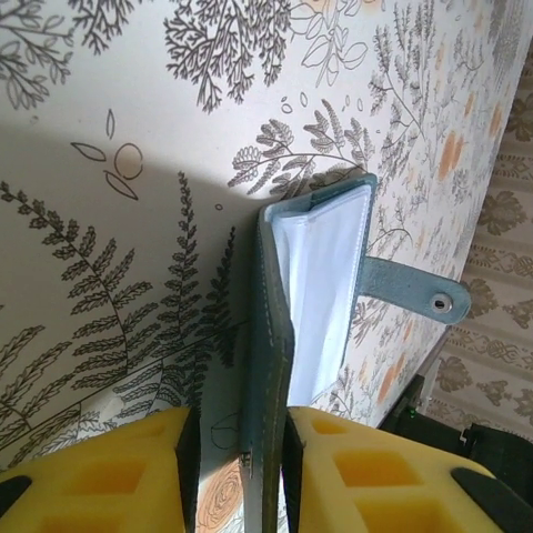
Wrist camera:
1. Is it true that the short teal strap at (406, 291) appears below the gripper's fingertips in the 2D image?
no
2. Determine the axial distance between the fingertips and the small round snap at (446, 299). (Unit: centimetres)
around 7.6 cm
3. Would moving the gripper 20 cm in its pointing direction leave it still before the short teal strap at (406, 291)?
no
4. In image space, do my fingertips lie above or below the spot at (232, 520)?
above
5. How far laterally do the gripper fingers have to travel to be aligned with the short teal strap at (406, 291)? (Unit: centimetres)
7.1 cm right
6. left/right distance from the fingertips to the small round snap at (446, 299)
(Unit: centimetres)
8.1 cm right
